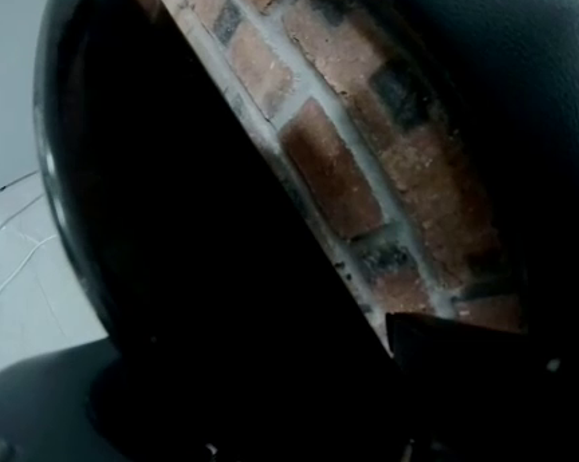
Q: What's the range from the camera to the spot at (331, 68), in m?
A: 0.104 metres.
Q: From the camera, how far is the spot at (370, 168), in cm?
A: 12.0 centimetres.
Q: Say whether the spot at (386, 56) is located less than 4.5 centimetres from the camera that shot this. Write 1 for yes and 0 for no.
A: 0
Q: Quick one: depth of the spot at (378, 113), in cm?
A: 10.1 centimetres.
